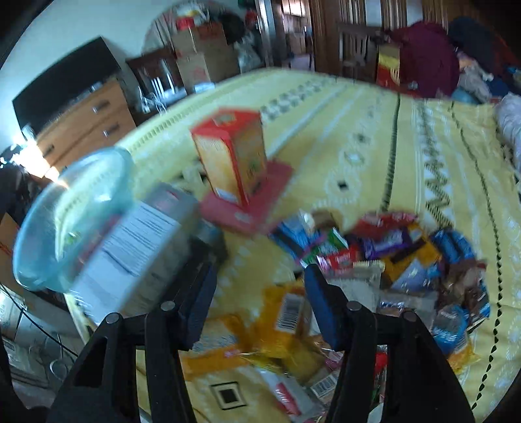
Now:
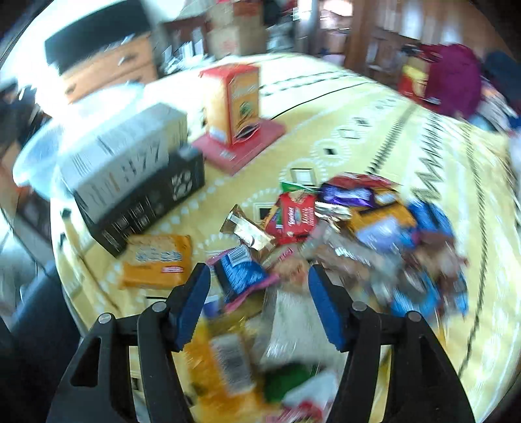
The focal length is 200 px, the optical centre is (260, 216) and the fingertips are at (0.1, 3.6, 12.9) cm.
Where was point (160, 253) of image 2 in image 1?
[215, 339]
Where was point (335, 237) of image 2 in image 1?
[377, 290]
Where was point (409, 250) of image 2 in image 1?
[437, 280]
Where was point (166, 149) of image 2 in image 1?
[186, 242]
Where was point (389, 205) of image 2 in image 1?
[415, 243]
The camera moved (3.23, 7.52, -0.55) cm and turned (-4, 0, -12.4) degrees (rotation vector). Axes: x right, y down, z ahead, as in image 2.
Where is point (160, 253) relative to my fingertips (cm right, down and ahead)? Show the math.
Same point in image 1: (215, 339)
Lens distortion: too large to triangulate
Depth by eye ≈ 21.1 cm
Right of the camera ≈ -11.7 cm
Down from the camera ≈ 4.3 cm
Offset = (right, down, depth) − fingertips = (-11.7, 4.3, 21.1) − (0.1, 3.6, 12.9) = (-11.8, 0.7, 8.2) cm
Between the fingers? no
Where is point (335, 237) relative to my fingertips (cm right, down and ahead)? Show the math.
Same point in image 1: (377, 290)
Lens distortion: too large to triangulate
Depth by eye ≈ 19.2 cm
Right of the camera ≈ 7.7 cm
Down from the camera ≈ 2.1 cm
Offset = (right, down, depth) − fingertips = (7.7, 2.1, 19.2) − (0.1, 3.6, 12.9) = (7.6, -1.5, 6.3) cm
Between the fingers? no
